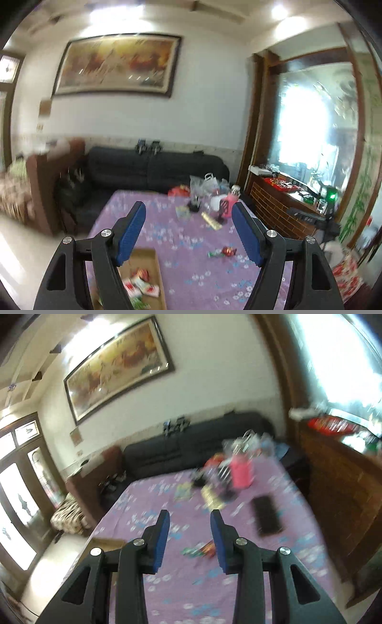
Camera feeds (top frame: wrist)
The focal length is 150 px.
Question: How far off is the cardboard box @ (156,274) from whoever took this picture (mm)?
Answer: 389 mm

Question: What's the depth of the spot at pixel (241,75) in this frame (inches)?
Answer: 72.7 in

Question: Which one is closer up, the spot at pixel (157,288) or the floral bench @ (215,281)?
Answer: the spot at pixel (157,288)

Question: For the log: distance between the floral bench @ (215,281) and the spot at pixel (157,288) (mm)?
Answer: 201 mm

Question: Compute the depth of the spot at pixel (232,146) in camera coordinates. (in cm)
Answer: 214.0 cm

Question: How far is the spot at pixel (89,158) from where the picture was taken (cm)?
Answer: 152.0 cm

